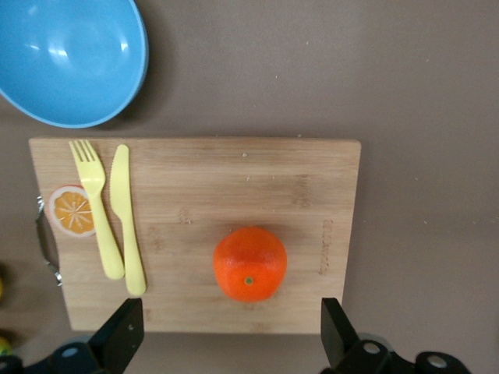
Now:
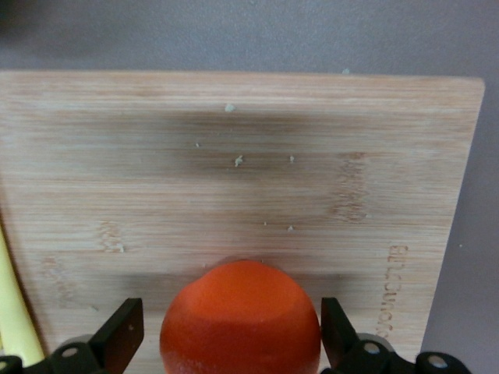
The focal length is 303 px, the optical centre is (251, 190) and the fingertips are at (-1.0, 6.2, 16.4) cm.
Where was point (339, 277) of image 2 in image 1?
[299, 236]
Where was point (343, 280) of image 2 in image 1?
[301, 238]
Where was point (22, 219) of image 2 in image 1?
[141, 207]
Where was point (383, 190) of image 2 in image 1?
[318, 192]
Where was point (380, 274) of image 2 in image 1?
[320, 235]
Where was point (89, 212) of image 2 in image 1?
[175, 203]
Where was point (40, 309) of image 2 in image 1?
[144, 254]
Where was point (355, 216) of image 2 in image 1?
[305, 205]
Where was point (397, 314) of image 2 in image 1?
[330, 257]
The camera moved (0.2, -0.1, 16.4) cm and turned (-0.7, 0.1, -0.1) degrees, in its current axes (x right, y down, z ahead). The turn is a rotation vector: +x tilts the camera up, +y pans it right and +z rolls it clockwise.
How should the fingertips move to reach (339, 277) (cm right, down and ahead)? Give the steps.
In image 1: (299, 236)
Lens distortion: small
With the camera's turn undone = (299, 236) rotated by (0.7, -0.1, 0.1) degrees = (298, 232)
Parallax in y = 232 - 277 = -45 px
Pixels from centre = 232 - 190 = 42 px
Depth = (focal length × move down - pixels from centre × move ahead) / parallax = (303 × (-0.1) - 42 × 16.4) / (-45) = (-30.3 - 688.8) / (-45) = -719.1 / (-45) = 16.0 cm
Right of the camera = (x - centre x) × depth / focal length = (339 - 251) × 16.0 / 303 = 4.6 cm
Down from the camera = (y - centre y) × depth / focal length = (277 - 190) × 16.0 / 303 = 4.6 cm
From the fingertips = (right, down, depth) - fingertips = (4.6, 4.6, 16.0) - (-1.0, 6.2, 16.4) = (5.6, -1.6, -0.4) cm
Between the fingers? no
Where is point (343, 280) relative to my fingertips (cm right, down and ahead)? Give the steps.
In image 1: (301, 238)
Lens distortion: small
With the camera's turn undone = (301, 238) rotated by (0.7, -0.1, 0.1) degrees = (300, 234)
Parallax in y = 234 - 280 = -46 px
Pixels from centre = 234 - 190 = 44 px
Depth = (focal length × move down - pixels from centre × move ahead) / parallax = (303 × (-0.1) - 44 × 16.4) / (-46) = (-30.3 - 721.6) / (-46) = -751.9 / (-46) = 16.3 cm
Right of the camera = (x - centre x) × depth / focal length = (343 - 251) × 16.3 / 303 = 4.9 cm
Down from the camera = (y - centre y) × depth / focal length = (280 - 190) × 16.3 / 303 = 4.8 cm
From the fingertips = (right, down, depth) - fingertips = (4.9, 4.8, 16.3) - (-1.0, 6.2, 16.4) = (5.9, -1.4, -0.1) cm
Between the fingers? no
